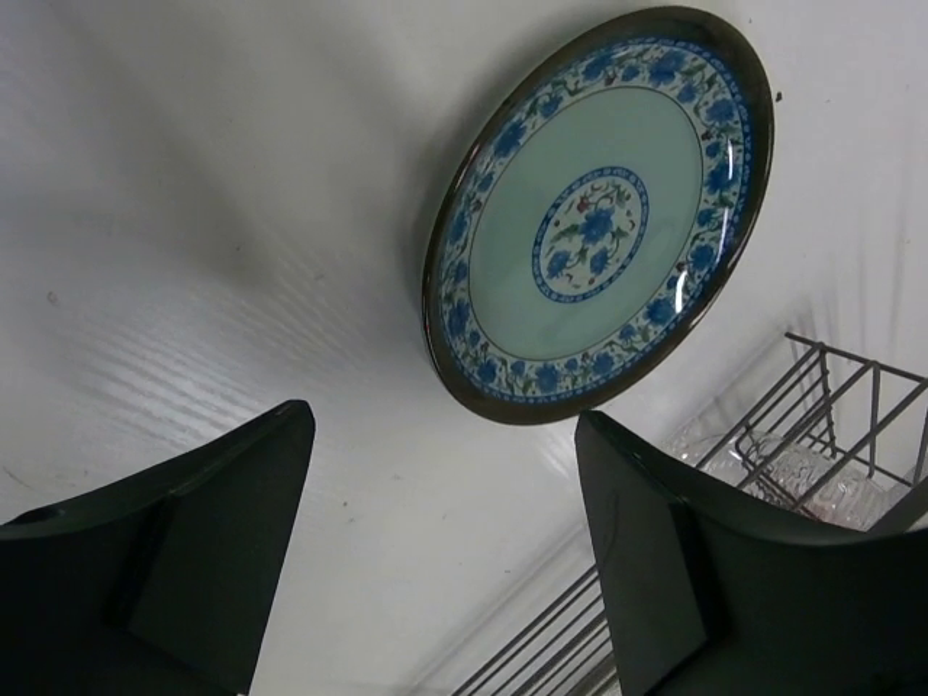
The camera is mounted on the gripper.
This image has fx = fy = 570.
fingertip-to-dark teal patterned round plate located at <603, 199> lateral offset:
Right 55 millimeters
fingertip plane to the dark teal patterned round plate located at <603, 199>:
88 millimeters
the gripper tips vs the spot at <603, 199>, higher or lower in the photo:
Lower
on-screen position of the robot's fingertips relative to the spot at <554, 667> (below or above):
Above
